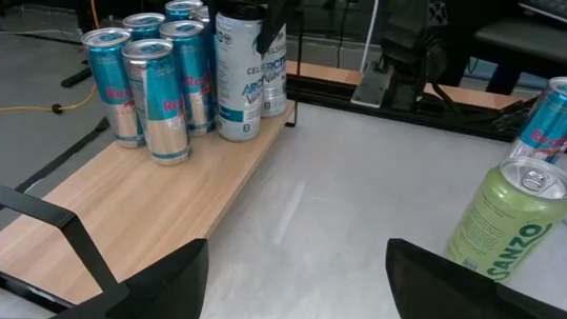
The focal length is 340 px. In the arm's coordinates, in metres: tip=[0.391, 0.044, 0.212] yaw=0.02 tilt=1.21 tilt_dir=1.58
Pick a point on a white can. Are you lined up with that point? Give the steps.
White can: at (236, 27)
Where the gripper would land if it went straight down: below the image
Gap right in the image ≈ -0.039 m
Gap up in the image ≈ 0.304 m
Image right, in the arm's axes = (cos(yaw), sin(yaw)) = (cos(0.02), sin(0.02)) = (1.000, 0.020)
Image up, in the arm's axes = (-sin(yaw), cos(yaw)) = (-0.020, 1.000)
Move = gap right × image right + gap up × image up = -0.039 × (1.000, 0.020) + 0.304 × (-0.020, 1.000) = (-0.045, 0.303) m
Goal = tip + move = (0.391, 0.044) + (-0.045, 0.303) = (0.346, 0.347) m
Distance to move = √((-0.045)² + 0.303²) = 0.306 m
Lined up (within 0.02 m)? 0.306 ≥ 0.02, so no
